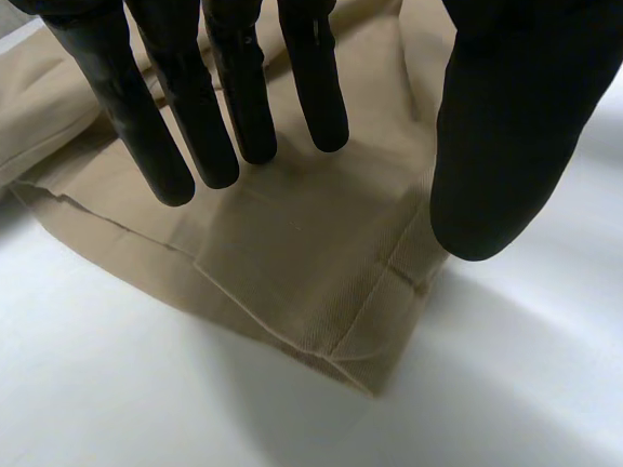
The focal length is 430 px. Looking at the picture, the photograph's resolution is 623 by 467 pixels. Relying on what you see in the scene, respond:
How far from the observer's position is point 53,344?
0.181 meters

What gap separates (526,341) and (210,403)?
0.103 meters

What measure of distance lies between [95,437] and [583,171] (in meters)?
0.199

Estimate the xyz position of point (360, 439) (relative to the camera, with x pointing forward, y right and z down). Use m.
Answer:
(0.124, 0.014, 0.060)

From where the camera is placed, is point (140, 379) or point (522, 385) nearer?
point (522, 385)

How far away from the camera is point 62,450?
15.1 cm

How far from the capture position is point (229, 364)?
5.95 inches

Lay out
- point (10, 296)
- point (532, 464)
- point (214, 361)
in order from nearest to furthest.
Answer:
1. point (532, 464)
2. point (214, 361)
3. point (10, 296)

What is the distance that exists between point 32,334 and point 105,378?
0.175 ft

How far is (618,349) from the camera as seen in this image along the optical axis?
117 millimetres

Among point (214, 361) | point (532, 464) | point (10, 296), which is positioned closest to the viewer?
point (532, 464)

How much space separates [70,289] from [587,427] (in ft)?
0.672

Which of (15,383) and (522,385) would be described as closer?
(522,385)

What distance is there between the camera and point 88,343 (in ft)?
0.574

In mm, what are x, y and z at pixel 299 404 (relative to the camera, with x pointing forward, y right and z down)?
(134, -4, 54)

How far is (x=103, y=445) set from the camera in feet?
0.483

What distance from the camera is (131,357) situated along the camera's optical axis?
165 millimetres

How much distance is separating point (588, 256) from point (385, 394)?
7.7 centimetres

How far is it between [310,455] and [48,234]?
0.593 ft

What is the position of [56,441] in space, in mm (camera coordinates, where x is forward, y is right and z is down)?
(153, -93, 76)

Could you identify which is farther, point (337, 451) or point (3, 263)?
point (3, 263)

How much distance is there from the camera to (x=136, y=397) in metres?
0.154

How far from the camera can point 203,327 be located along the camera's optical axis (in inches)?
6.41
